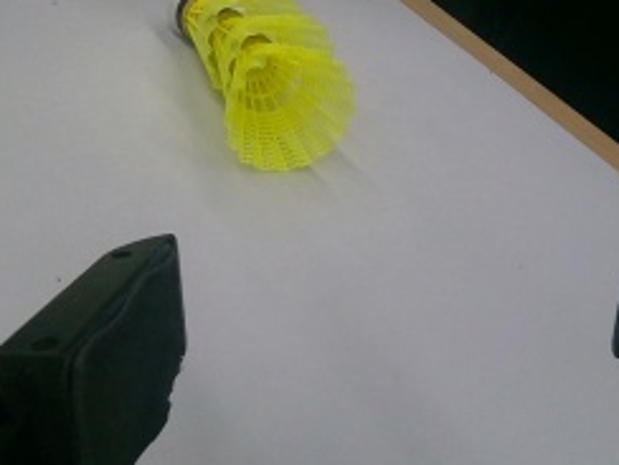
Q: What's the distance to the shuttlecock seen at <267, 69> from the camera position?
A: 10.6 inches
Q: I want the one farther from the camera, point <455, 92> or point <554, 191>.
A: point <455, 92>
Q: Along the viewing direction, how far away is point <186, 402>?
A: 7.2 inches
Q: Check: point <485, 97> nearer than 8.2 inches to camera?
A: no
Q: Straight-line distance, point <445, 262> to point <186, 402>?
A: 5.6 inches
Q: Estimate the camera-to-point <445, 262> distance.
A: 10.5 inches
